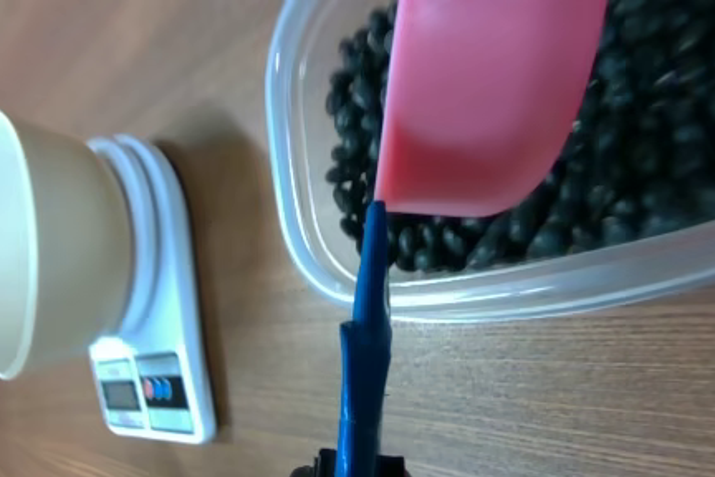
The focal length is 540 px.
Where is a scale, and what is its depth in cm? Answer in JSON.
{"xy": [149, 361], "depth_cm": 37.4}
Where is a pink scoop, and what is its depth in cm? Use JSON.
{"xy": [447, 174], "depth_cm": 11.3}
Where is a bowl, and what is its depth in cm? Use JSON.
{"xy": [643, 270], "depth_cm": 11.3}
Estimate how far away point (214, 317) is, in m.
0.355
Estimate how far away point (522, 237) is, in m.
0.153
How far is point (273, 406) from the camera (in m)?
0.316
